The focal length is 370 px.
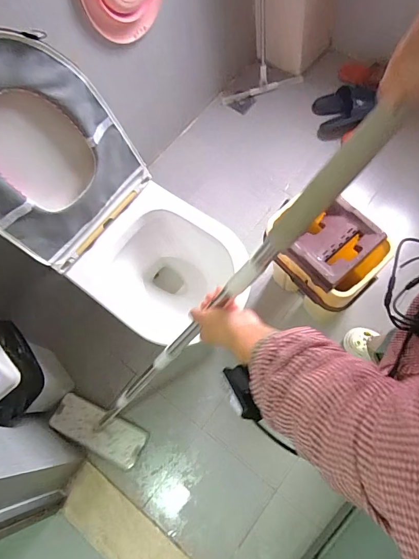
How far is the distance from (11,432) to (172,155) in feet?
3.791

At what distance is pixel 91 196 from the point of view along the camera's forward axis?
3.070 feet

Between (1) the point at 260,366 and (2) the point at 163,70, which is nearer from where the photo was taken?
(1) the point at 260,366

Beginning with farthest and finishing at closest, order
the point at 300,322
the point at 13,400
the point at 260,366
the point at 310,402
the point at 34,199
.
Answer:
the point at 300,322, the point at 13,400, the point at 34,199, the point at 260,366, the point at 310,402

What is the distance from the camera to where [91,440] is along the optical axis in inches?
47.39

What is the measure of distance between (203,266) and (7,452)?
2.363ft

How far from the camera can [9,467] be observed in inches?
35.40

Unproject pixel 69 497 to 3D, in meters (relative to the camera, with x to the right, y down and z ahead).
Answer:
(-0.434, 0.697, 1.185)

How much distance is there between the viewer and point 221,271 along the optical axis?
47.12 inches

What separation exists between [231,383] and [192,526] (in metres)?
0.939

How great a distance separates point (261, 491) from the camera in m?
1.112

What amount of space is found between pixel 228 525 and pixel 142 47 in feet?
5.647

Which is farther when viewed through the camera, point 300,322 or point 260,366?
point 300,322

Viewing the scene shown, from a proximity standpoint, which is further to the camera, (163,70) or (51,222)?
(163,70)

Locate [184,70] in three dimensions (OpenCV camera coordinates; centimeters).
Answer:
(-9.9, -92.7, 169.3)

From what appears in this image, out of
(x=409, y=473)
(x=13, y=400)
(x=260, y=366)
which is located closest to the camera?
(x=409, y=473)

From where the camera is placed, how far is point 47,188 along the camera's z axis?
85.5 cm

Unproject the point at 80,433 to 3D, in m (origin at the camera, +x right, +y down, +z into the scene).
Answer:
(-0.408, 0.504, 1.215)

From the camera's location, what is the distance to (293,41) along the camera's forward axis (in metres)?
1.768

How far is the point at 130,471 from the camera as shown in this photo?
3.850 feet

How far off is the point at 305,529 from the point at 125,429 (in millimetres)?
640

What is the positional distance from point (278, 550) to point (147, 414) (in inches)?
22.58

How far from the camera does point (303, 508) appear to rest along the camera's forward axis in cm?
107.4
